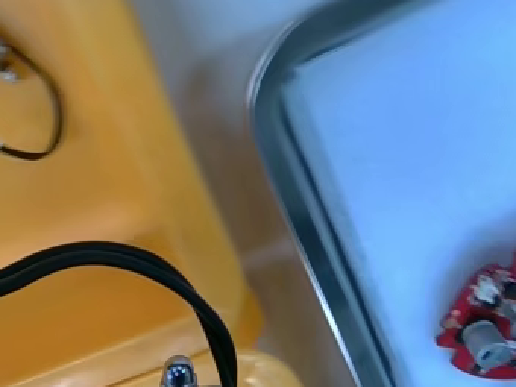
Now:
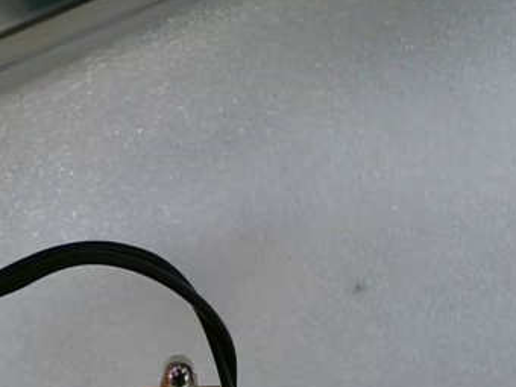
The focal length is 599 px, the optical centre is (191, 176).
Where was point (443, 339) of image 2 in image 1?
out of view
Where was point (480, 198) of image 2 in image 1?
out of view
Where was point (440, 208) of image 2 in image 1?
out of view
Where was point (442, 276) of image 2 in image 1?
out of view
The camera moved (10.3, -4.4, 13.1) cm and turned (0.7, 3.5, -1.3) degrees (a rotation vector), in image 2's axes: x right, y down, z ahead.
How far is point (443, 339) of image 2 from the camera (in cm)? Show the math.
In image 1: out of view, so can't triangulate
Estimated depth ≈ 13.9 cm
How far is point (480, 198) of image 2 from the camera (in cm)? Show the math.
In image 1: out of view, so can't triangulate
Estimated depth ≈ 12.7 cm
